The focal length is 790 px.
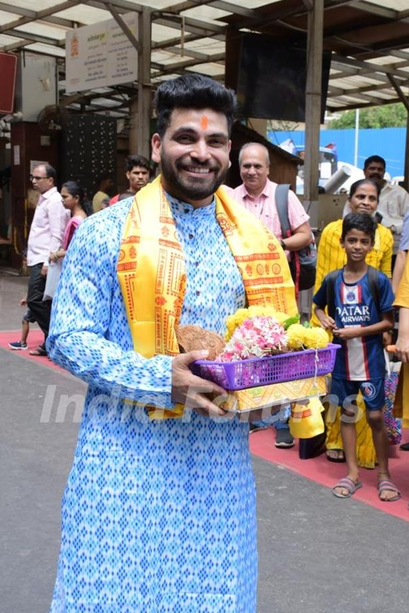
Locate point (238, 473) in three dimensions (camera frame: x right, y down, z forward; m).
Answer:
(0.09, 0.43, 2.04)

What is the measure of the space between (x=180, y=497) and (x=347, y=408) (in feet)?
9.94

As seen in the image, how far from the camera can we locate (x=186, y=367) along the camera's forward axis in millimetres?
1778

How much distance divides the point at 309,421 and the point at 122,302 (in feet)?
1.99

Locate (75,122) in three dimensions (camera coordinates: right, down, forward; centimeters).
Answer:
(-244, -348, 1484)

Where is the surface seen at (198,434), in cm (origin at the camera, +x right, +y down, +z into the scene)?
(-2, 32, 196)

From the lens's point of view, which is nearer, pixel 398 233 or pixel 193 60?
pixel 398 233

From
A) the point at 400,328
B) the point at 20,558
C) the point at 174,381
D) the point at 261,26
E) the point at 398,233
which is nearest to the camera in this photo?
the point at 174,381

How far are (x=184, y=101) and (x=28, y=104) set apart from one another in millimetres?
13400

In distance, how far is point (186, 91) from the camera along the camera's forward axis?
75.4 inches

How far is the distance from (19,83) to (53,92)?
2.32 feet

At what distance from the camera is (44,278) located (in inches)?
305

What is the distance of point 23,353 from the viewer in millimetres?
7969

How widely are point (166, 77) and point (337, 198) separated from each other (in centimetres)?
698

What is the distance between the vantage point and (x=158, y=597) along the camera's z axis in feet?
6.36

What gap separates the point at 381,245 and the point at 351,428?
1.21 meters

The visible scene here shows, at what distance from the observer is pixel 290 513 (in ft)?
14.2

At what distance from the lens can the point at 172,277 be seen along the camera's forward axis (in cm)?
188

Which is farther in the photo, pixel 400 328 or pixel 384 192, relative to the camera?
pixel 384 192

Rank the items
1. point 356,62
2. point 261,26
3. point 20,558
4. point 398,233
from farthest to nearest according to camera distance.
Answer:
1. point 356,62
2. point 261,26
3. point 398,233
4. point 20,558

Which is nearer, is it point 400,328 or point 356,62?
point 400,328

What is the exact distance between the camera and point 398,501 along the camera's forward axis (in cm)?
457

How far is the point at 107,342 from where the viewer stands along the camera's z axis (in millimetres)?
1854
